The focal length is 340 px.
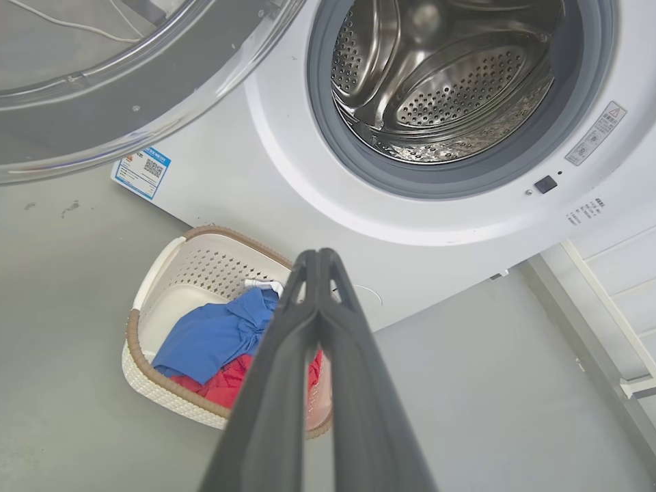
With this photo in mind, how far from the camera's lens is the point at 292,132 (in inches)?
18.35

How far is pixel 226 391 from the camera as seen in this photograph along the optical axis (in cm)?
44.6

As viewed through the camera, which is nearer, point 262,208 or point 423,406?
point 262,208

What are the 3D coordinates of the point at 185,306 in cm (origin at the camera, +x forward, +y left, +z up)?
(55.4, 23.4, -9.9)

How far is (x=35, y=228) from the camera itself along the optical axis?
19.11 inches

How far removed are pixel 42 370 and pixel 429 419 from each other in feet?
2.38

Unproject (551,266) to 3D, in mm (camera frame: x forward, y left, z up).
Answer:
(1697, -1152, -109)

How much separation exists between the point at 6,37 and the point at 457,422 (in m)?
0.98

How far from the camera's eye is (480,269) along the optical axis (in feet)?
1.86

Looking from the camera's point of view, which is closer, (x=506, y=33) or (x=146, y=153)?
(x=146, y=153)

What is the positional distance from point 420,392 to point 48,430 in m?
0.70

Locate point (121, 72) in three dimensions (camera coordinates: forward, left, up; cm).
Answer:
(25.4, 16.1, 13.6)

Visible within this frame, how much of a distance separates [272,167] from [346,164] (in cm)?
10.7

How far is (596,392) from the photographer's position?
140.7cm

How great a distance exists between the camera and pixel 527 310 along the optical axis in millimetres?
1432

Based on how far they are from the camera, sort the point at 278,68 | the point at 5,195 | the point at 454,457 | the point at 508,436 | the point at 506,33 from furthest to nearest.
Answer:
the point at 508,436 > the point at 454,457 > the point at 506,33 > the point at 5,195 > the point at 278,68

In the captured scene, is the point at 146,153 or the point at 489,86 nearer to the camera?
the point at 146,153

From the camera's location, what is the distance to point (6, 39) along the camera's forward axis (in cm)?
19.0

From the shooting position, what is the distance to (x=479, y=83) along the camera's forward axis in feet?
2.27

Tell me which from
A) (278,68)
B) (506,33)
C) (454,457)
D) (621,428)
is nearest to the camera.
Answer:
(278,68)

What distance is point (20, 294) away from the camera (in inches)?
17.10

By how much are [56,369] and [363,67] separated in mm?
759

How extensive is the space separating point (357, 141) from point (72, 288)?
45.6cm
